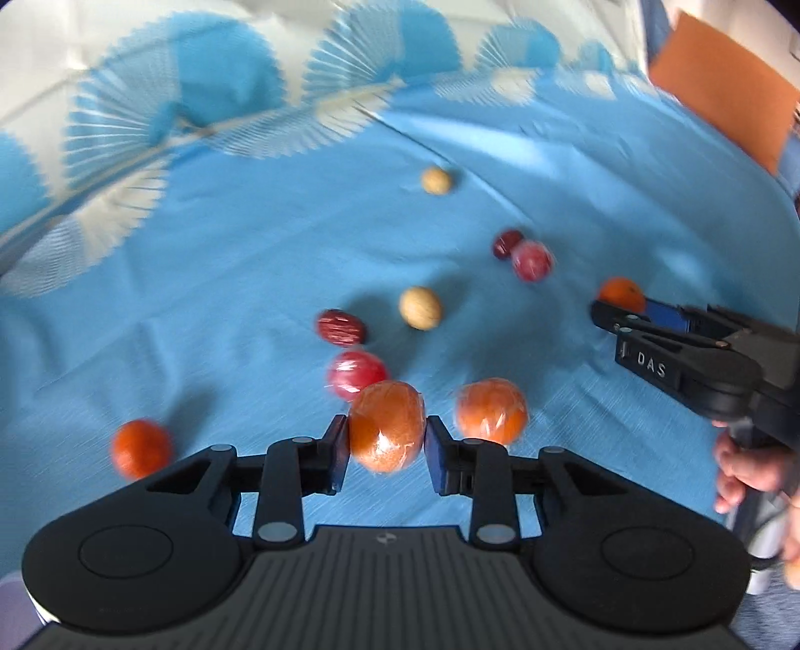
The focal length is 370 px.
Q: If the camera were level and pointing due south, would the small orange-red fruit near column 141, row 447 be toward the east or west?
A: East
Q: Is the sign of range_to(the red wrapped fruit near column 356, row 374) minus range_to(the plastic-wrapped orange near column 387, row 425) negative or positive?
A: Positive
Q: If the photo were rotated 180 degrees, would the bare orange near column 621, row 293 be to the left or right of the dark red date?
A: Left
Q: If you set aside whichever of the plastic-wrapped orange near column 387, row 425 and the dark red date is farther from the camera, is the plastic-wrapped orange near column 387, row 425 what remains?
A: Yes
Q: When handing tools across in bottom-to-top image order, which of the bare orange near column 621, row 293 or the small orange-red fruit near column 141, row 447 passes over first?
A: The small orange-red fruit
Q: Suppose you stand behind the camera facing the same way. Which shoulder, left or right, is the bare orange near column 621, row 293 closer to?
A: Right
